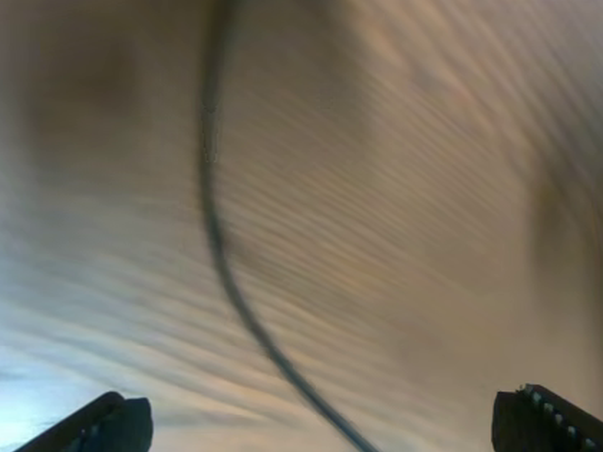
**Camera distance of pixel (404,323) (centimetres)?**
26.0 centimetres

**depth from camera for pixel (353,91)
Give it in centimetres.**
21.5 centimetres

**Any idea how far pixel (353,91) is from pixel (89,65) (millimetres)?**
110 millimetres

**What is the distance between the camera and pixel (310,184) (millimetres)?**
214 millimetres

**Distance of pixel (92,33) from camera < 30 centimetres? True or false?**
true

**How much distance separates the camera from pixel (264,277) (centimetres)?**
21.2 centimetres

